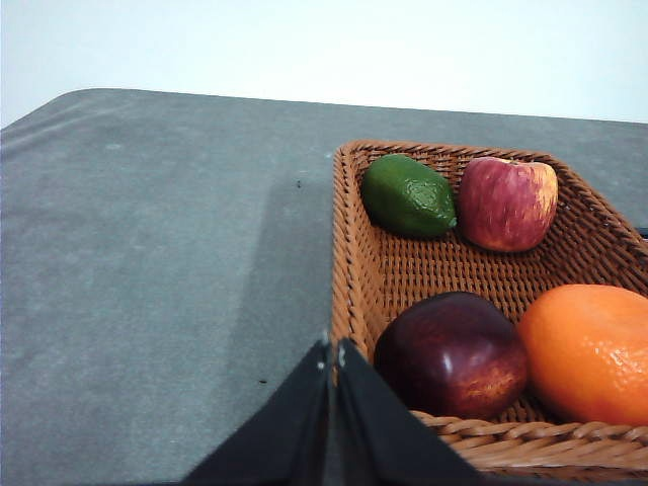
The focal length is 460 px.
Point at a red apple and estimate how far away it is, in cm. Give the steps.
Position in the image: (507, 196)
Endpoints: (501, 250), (511, 161)
Span in pixels = √((511 - 501)² + (250 - 161)²) = 90 px
Real span ≈ 6.4 cm
Depth = focal length × real span / span in pixels = 460 × 6.4 / 90 = 32.7 cm
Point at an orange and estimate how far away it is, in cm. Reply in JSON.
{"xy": [583, 333], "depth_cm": 21.0}
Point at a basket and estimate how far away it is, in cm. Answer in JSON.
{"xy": [383, 270], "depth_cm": 33.5}
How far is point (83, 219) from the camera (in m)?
0.39
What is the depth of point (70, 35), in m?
0.65
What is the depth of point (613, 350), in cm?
20.1
